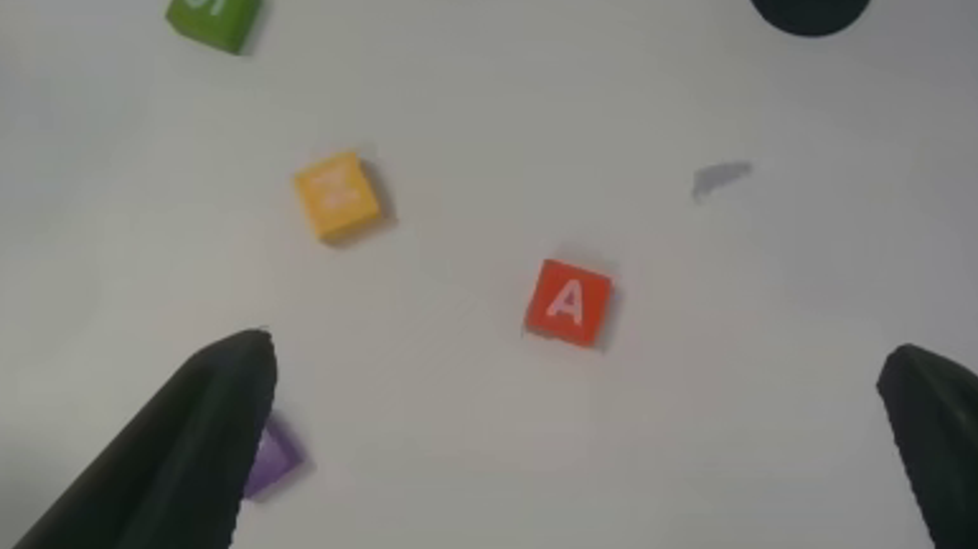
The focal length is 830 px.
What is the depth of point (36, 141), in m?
0.37
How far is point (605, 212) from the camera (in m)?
0.36
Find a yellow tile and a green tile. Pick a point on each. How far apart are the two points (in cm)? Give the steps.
Yellow tile: pixel (334, 186), depth ≈ 34.8 cm
Green tile: pixel (209, 8), depth ≈ 35.3 cm
Gap in the image plane ≈ 9.6 cm
Depth gap = 35.3 − 34.8 = 0.5 cm
Total distance = √(gap in the image plane² + depth gap²) = √(9.6² + 0.5²) = 9.6 cm
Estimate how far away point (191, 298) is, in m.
0.36
